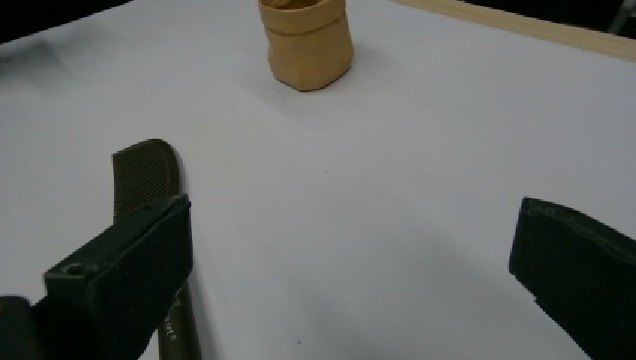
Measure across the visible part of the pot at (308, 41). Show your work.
Actual size: about 8.1 cm
Edges: (269, 45), (353, 45)
Size in pixels = 353 - 269 = 84 px
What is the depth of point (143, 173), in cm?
25.8
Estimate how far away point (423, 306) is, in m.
0.175
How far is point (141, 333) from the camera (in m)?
0.067
